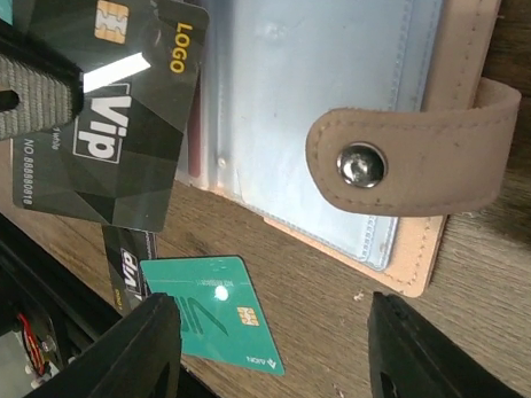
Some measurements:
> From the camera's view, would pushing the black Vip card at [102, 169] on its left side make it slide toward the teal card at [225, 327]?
Yes
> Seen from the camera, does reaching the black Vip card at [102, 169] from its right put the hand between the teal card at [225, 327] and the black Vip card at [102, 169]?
Yes
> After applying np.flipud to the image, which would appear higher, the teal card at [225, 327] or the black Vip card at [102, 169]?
The teal card
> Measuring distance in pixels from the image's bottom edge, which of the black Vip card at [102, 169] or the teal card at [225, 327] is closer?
The teal card
